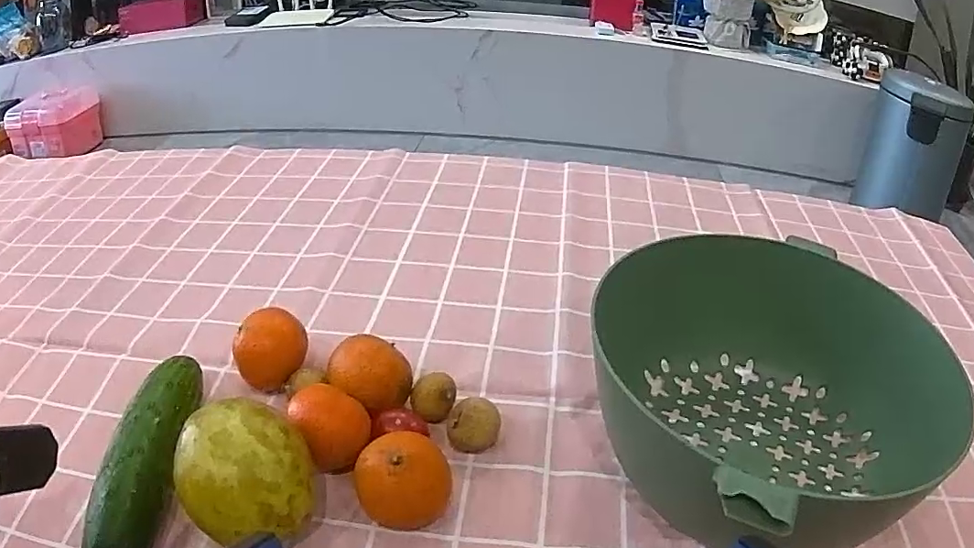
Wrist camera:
Prompt: Set the gripper width for the small orange at column 405, row 480: how wide is it?
Response: 44 mm

Prompt: Measure the green colander at column 775, row 398 to the cucumber at column 135, row 480, straight line.
Response: Around 347 mm.

Prompt: Between the cucumber and the green colander, what's closest to the camera?
Response: The cucumber is the nearer one.

